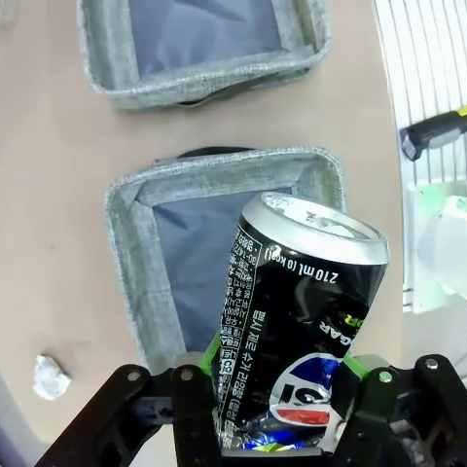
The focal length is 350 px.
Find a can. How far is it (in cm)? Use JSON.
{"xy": [308, 265], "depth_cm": 9.6}
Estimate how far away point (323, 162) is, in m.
0.32
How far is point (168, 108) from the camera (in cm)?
35.4
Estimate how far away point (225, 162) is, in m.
0.30
